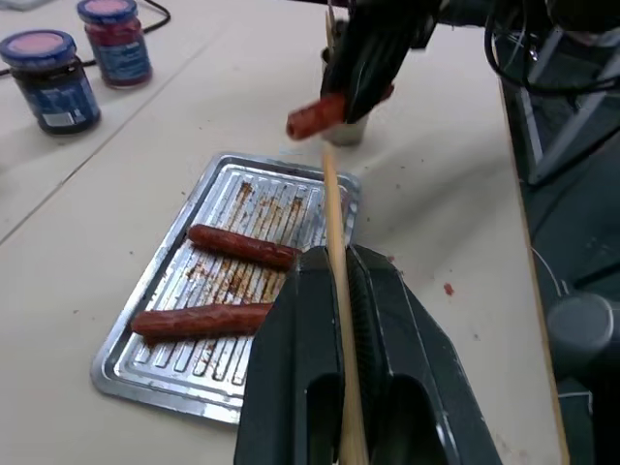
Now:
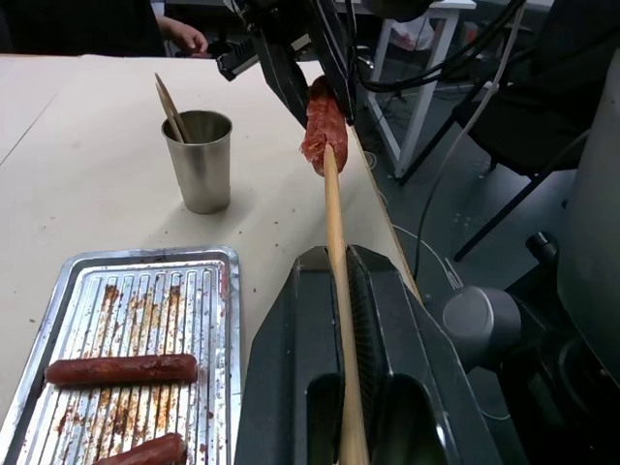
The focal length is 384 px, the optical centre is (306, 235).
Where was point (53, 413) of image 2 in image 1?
[187, 262]
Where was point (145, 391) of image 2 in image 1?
[258, 270]
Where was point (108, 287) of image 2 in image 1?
[244, 183]
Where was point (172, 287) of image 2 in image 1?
[296, 197]
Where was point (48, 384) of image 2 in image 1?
[188, 240]
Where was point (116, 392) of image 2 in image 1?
[235, 264]
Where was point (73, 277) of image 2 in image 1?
[218, 168]
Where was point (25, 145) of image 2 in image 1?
[200, 61]
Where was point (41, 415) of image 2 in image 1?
[178, 260]
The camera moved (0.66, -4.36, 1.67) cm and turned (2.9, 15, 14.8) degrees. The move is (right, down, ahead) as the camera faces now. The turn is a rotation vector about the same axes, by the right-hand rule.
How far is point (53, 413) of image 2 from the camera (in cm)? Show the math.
Same point in image 1: (187, 262)
Lens distortion: small
Corrected for the turn = (187, 262) rotated by (-2.9, -15, -14.8) degrees = (80, 334)
Parallax in y = 334 - 413 = -79 px
Pixels from centre = 334 - 235 = 99 px
Depth = (focal length * move down - pixels from centre * move ahead) / parallax = (384 * (-4.36) - 99 * 1.67) / (-79) = (-1674.24 - 165.33) / (-79) = -1839.57 / (-79) = 23.3 cm
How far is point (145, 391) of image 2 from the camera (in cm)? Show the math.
Same point in image 1: (258, 270)
Lens distortion: small
Corrected for the turn = (258, 270) rotated by (-2.9, -15, -14.8) degrees = (165, 318)
Parallax in y = 318 - 391 = -73 px
Pixels from centre = 318 - 235 = 83 px
Depth = (focal length * move down - pixels from centre * move ahead) / parallax = (384 * (-4.36) - 83 * 1.67) / (-73) = (-1674.24 - 138.61) / (-73) = -1812.85 / (-73) = 24.8 cm
